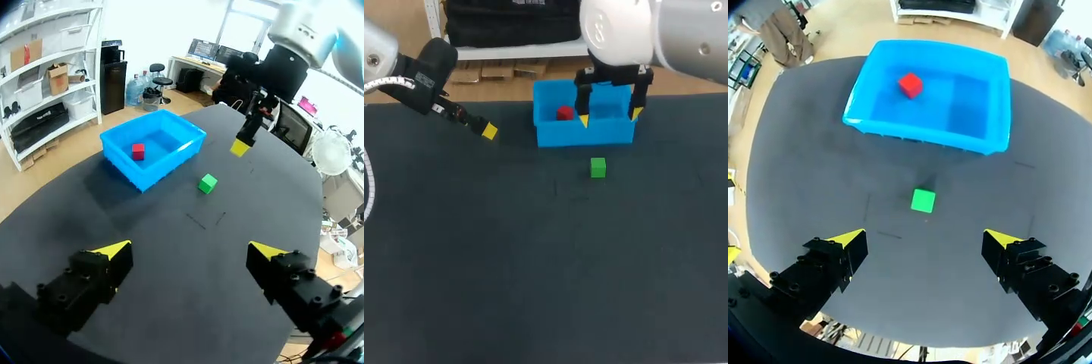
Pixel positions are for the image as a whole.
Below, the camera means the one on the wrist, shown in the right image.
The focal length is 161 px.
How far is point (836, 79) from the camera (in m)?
0.271
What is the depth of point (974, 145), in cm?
21.7
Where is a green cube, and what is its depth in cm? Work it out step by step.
Location: (923, 200)
Edges: (912, 198), (934, 202)
Size in pixels = sqrt((934 - 912)^2 + (202 - 198)^2) = 22 px
Actual size ≈ 3.1 cm
Depth = focal length * actual size / size in pixels = 161 * 3.1 / 22 = 22.7 cm
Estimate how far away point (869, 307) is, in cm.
24.4
